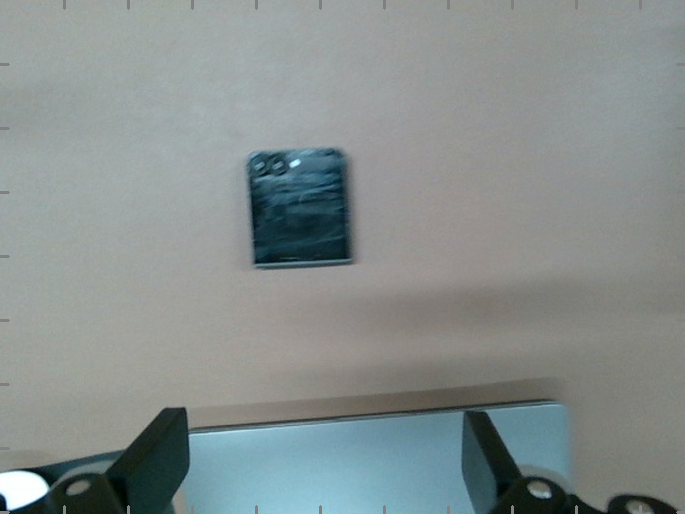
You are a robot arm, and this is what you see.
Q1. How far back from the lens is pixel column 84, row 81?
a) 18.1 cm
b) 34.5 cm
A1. b)

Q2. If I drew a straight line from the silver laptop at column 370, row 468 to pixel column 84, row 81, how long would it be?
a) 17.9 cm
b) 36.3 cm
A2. b)

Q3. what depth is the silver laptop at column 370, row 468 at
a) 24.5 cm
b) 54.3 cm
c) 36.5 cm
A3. c)

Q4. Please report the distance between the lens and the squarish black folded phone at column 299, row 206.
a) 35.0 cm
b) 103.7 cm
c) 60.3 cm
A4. a)

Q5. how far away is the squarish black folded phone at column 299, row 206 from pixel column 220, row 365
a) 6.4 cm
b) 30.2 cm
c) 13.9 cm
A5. c)

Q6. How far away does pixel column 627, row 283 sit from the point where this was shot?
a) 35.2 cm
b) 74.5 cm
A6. a)

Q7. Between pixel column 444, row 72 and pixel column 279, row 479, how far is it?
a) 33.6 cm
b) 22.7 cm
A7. a)

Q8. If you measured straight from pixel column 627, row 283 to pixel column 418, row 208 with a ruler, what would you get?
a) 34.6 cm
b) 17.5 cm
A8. b)

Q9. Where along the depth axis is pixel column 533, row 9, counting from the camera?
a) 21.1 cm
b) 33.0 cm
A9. b)

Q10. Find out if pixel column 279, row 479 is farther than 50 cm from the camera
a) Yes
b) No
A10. b)

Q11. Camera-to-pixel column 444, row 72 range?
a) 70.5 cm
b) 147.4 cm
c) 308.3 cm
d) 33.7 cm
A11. d)

